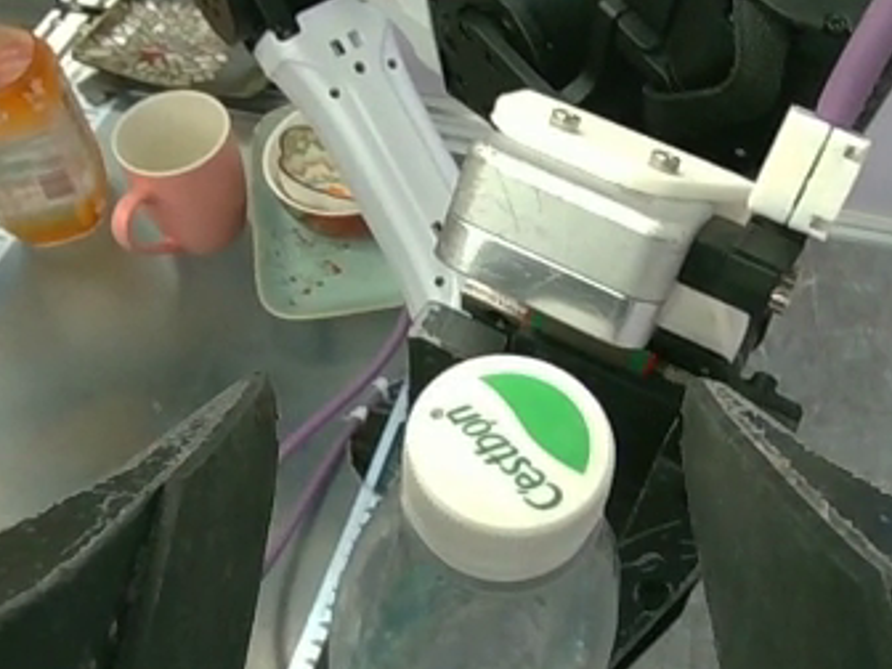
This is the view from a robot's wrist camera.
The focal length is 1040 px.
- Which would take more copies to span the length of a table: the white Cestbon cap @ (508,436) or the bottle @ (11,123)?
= the white Cestbon cap
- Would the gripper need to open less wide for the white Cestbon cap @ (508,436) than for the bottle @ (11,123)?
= yes
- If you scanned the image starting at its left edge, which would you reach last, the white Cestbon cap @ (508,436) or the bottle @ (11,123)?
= the white Cestbon cap
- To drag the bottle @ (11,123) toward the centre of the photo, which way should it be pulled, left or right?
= right
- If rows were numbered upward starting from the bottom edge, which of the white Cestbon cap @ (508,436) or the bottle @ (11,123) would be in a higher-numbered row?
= the bottle
